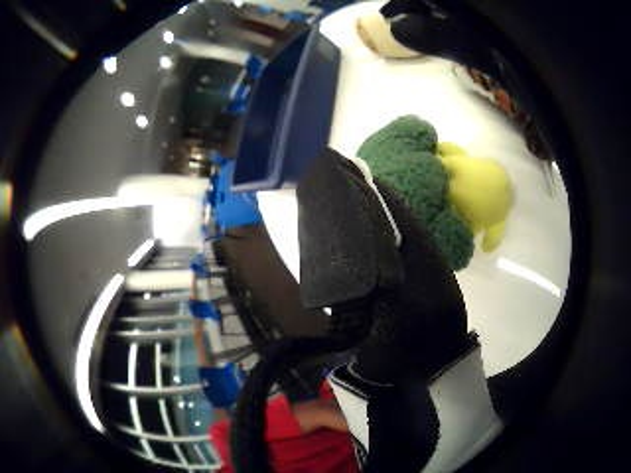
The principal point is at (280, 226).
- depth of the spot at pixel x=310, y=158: 0.21 m
